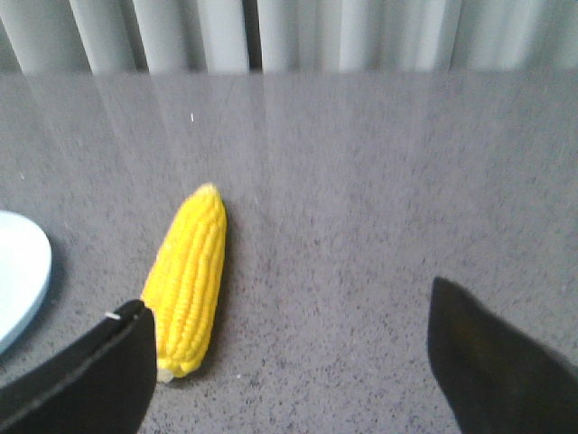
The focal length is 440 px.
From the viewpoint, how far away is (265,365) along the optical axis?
0.982 feet

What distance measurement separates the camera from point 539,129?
0.50 metres

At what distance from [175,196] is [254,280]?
13.7 centimetres

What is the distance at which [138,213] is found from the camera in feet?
1.38

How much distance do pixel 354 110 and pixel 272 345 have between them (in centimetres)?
33.9

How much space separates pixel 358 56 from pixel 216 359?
0.49 m

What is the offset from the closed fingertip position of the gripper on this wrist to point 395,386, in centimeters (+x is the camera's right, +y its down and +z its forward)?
(6.7, 8.3, 16.9)

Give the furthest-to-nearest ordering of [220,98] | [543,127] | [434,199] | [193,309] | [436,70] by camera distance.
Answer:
[436,70] → [220,98] → [543,127] → [434,199] → [193,309]

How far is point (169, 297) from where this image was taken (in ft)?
0.94

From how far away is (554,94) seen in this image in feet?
1.85

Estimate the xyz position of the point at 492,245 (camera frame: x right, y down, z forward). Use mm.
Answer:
(172, 32, 373)

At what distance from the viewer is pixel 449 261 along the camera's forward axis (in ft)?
1.19

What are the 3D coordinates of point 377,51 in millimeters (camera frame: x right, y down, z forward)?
(132, -225, 650)

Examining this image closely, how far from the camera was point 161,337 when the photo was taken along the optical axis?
269mm

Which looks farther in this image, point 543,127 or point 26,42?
point 26,42

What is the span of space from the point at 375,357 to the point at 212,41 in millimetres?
521

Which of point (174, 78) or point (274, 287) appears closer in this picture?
point (274, 287)

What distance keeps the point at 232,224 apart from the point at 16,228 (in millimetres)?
184

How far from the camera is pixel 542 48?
0.64 m

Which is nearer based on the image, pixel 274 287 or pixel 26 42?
pixel 274 287

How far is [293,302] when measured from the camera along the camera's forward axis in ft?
1.11

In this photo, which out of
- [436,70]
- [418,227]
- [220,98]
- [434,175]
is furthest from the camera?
[436,70]

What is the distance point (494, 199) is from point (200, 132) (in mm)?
327

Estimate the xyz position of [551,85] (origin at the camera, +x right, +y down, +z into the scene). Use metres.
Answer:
(0.345, -0.157, 0.584)

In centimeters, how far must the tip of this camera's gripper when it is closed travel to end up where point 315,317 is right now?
21.6

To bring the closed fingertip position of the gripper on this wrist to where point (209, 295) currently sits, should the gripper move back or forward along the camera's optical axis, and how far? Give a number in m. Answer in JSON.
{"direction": "forward", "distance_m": 0.189}

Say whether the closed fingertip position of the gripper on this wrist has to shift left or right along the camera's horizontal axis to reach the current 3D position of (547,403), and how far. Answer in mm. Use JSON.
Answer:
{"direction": "right", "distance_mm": 36}
